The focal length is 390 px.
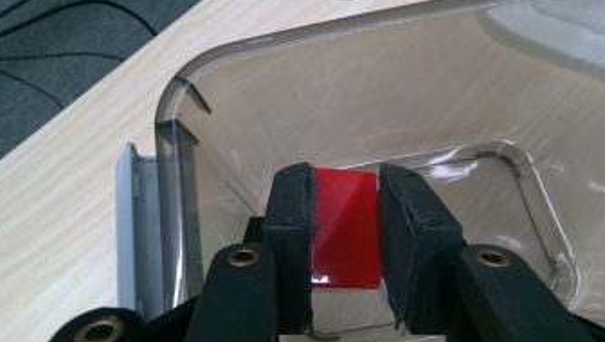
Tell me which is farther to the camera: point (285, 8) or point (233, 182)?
point (285, 8)

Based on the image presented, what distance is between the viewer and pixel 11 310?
274 mm

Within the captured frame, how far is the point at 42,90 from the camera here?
3.755 feet

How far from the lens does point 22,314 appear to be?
10.72 inches

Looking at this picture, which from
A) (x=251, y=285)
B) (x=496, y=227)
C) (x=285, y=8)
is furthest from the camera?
(x=285, y=8)

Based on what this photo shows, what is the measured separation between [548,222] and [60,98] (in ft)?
4.086

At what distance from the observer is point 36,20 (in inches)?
49.25

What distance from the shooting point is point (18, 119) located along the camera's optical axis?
1.115 m

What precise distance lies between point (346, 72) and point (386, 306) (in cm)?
14.9

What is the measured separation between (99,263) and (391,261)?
0.840ft

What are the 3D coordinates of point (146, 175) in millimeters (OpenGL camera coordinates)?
(-68, -2, -173)

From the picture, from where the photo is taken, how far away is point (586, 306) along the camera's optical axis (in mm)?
239

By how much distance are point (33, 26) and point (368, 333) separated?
1.447 meters

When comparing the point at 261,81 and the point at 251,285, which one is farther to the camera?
the point at 261,81

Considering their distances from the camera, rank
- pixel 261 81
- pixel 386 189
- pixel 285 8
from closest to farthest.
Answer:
1. pixel 386 189
2. pixel 261 81
3. pixel 285 8

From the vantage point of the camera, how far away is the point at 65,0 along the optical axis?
1270 mm

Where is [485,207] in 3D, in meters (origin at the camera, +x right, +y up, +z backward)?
(0.127, -0.026, -0.267)

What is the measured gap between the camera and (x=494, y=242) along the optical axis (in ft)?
0.846

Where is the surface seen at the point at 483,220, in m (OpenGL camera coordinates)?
(0.124, -0.034, -0.264)

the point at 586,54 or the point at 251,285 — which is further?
the point at 586,54

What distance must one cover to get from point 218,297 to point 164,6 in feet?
4.410

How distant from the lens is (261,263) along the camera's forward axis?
7.1 centimetres

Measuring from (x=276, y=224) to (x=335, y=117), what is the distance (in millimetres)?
168
